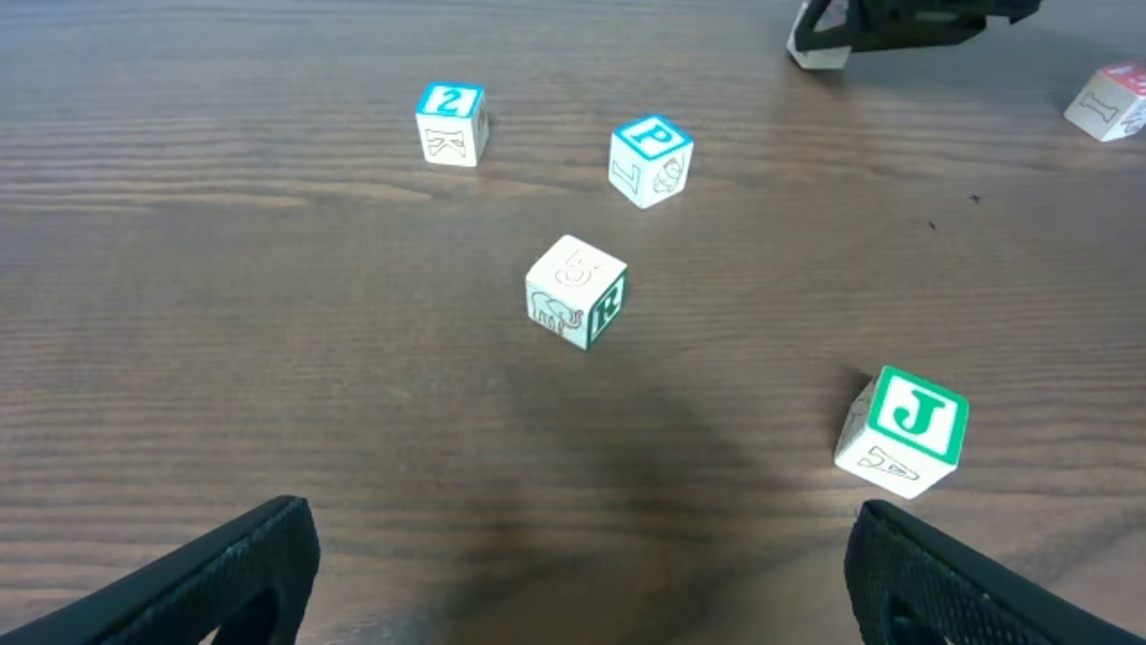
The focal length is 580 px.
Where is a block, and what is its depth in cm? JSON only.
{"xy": [905, 427], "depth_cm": 19.3}
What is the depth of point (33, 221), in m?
0.28
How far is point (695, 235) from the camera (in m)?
0.29
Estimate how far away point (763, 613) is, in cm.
18.7
